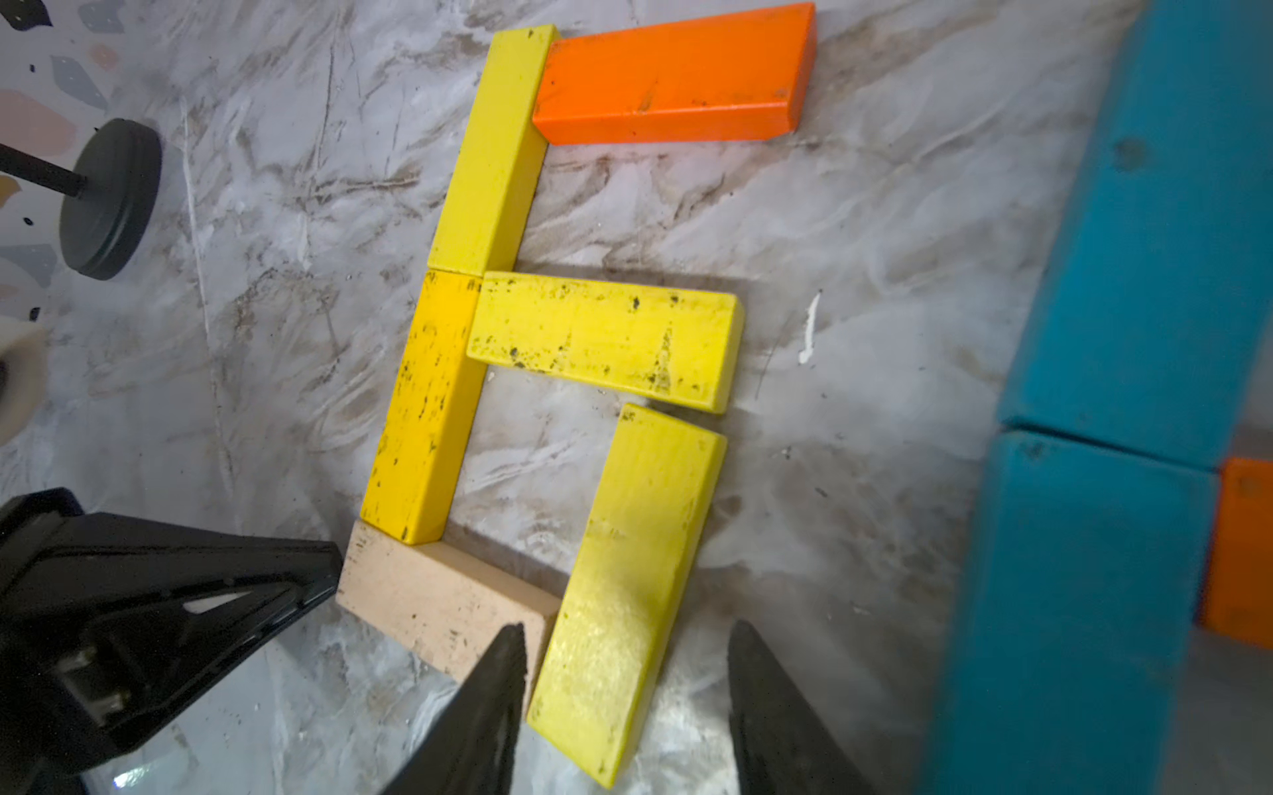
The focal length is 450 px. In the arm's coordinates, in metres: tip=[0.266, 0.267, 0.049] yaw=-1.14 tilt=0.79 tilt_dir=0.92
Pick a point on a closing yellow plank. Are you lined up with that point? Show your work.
Closing yellow plank: pixel (634, 572)
Where the gripper would land if lowered straight down: (665, 624)
Error right in the picture ≈ -0.009 m
Error up in the picture ≈ 0.012 m
Picture right, in the arm's axes = (cos(yaw), sin(yaw)) = (cos(-1.14), sin(-1.14)) = (0.418, -0.909)
Picture up, in the arm's axes = (-sin(yaw), cos(yaw)) = (0.909, 0.418)
Move = error right · picture right + error up · picture up = -0.009 · (0.418, -0.909) + 0.012 · (0.909, 0.418) = (0.007, 0.013) m
New position = tip + move = (0.266, 0.267) + (0.007, 0.013) = (0.273, 0.280) m
Length of the move = √(0.007² + 0.013²) = 0.015 m
Lined up (within 0.02 m)? 0.015 < 0.02, so yes
